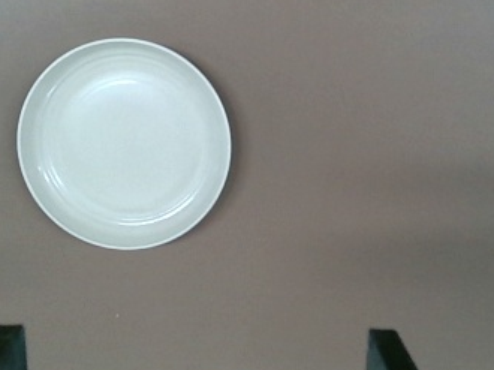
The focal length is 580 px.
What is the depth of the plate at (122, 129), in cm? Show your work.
Actual span ≈ 19.7 cm
Edge pixels: (18, 144), (229, 144)
Span in pixels = 229 - 18 = 211 px
Depth = focal length · actual span / span in pixels = 580 · 19.7 / 211 = 54.2 cm
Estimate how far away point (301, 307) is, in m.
0.583
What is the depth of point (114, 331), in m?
0.590
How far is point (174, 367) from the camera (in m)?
0.595
